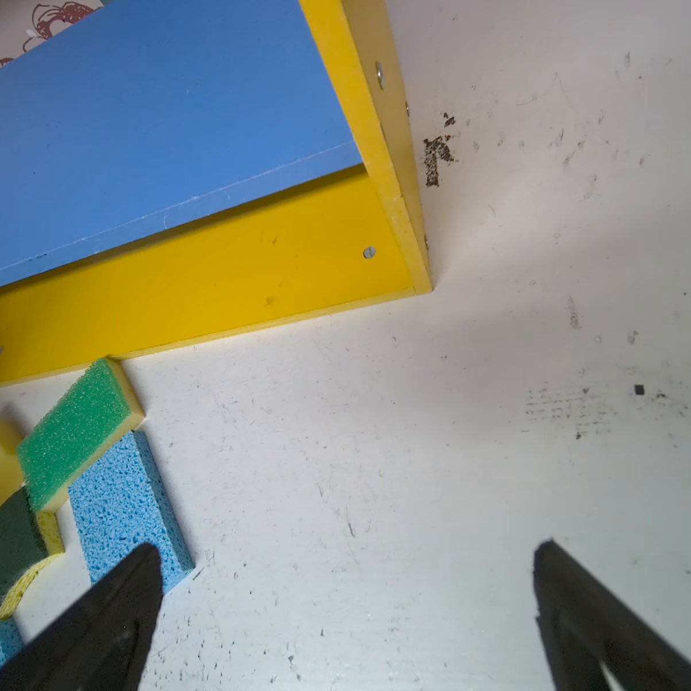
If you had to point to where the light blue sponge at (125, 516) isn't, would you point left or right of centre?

right

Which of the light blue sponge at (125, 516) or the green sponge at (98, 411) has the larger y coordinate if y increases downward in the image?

the light blue sponge

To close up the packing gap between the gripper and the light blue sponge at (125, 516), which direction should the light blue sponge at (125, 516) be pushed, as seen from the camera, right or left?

right

